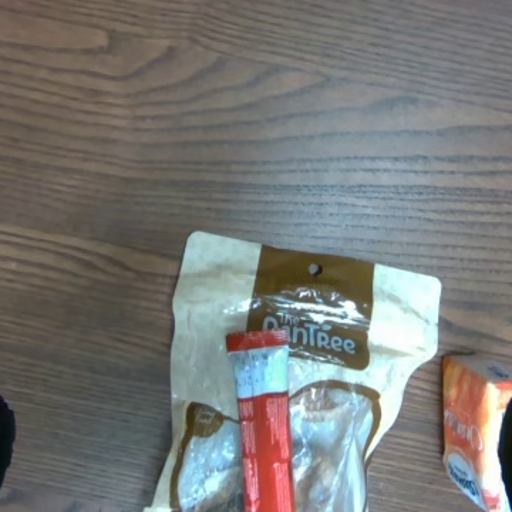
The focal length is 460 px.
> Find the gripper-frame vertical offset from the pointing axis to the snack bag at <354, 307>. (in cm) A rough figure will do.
down 7
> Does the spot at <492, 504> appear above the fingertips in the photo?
no
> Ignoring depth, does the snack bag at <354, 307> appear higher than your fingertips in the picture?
yes
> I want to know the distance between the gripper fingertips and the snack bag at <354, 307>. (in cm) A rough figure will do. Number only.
18
